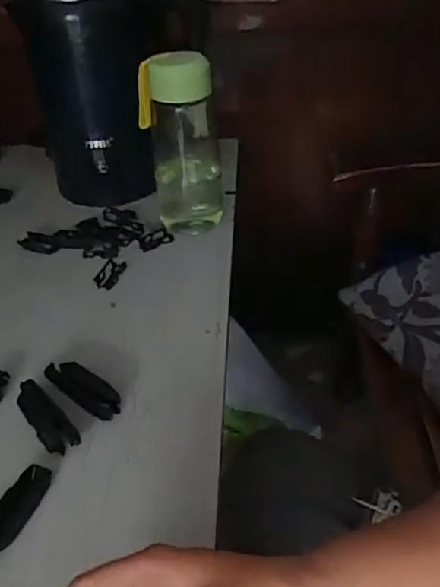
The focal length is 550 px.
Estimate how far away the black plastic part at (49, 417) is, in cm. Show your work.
Endpoints: (22, 381), (71, 446)
Physical span: about 6.4 cm
Apparent span = sqrt((71 - 22)^2 + (446 - 381)^2) = 81 px
Distance from the camera = focal length * physical span / apparent span = 550 * 6.4 / 81 = 43.5 cm
